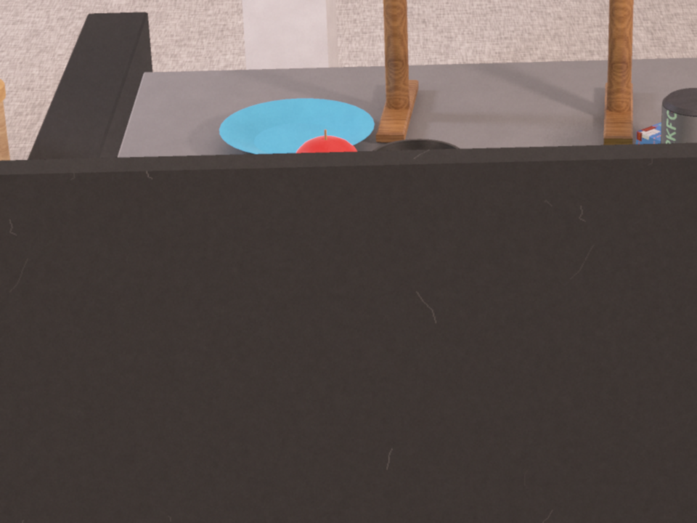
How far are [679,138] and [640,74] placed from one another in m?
0.432

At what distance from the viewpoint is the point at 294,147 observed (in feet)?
6.880

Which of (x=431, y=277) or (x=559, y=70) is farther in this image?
(x=559, y=70)

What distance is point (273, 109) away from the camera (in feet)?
7.121

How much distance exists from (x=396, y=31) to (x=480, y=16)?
2.327 m

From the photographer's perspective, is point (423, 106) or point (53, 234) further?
point (423, 106)

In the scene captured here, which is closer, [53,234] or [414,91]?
[53,234]

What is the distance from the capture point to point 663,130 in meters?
1.865

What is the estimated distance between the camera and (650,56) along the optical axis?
415.0cm

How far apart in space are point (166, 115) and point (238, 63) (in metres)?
2.011

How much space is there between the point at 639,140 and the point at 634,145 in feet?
3.189

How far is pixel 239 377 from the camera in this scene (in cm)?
112.4

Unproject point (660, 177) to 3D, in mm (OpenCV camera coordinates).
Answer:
(167, -45, 1066)

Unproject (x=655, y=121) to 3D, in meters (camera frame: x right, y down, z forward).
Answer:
(0.329, -0.150, 2.138)

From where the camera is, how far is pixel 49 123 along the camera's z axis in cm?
315.5

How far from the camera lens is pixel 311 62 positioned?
122.57 inches

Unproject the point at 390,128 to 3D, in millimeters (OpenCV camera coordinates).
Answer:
(44, -140, 2111)

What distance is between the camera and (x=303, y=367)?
112.0 centimetres

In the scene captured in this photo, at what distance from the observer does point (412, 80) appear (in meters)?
2.237

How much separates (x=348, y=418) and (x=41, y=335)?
179 mm

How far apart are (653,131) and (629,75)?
10.5 cm
